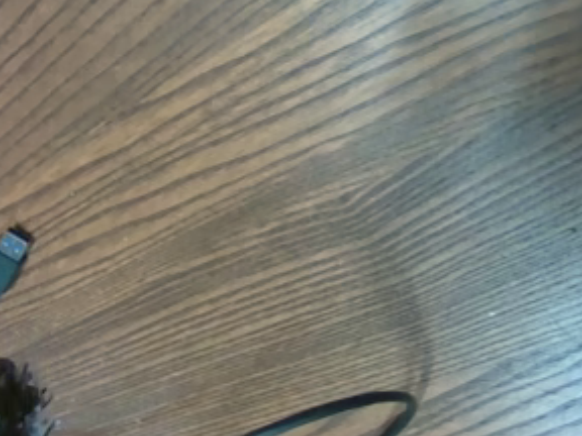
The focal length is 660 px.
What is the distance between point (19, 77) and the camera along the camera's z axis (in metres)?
0.30

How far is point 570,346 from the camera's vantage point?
249 millimetres

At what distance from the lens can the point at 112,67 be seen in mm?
276

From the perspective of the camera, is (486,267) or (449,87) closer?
(449,87)

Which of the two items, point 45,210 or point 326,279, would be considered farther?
point 45,210

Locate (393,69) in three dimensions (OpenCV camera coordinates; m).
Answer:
(0.037, -0.054, 0.231)

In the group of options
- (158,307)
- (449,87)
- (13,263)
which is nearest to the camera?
(449,87)

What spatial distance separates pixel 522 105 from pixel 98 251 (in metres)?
0.20

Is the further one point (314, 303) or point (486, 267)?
point (314, 303)

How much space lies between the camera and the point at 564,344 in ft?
0.82

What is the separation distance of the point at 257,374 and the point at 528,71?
18.4 centimetres

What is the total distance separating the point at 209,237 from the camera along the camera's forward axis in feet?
0.96

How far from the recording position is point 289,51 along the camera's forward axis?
24.3cm

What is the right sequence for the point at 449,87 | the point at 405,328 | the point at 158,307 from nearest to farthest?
the point at 449,87, the point at 405,328, the point at 158,307

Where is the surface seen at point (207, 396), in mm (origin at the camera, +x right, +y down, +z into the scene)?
(-39, 85, 331)

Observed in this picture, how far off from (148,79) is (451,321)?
15.8 cm

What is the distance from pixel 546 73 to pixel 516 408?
0.461 ft

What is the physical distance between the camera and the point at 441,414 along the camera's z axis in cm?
28.5

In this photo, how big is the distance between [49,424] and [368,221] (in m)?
0.23

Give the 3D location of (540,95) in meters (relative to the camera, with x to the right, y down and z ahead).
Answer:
(0.086, -0.042, 0.215)

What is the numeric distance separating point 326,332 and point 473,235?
3.20 inches

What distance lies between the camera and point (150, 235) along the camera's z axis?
0.996ft

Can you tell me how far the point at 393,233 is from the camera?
10.15 inches
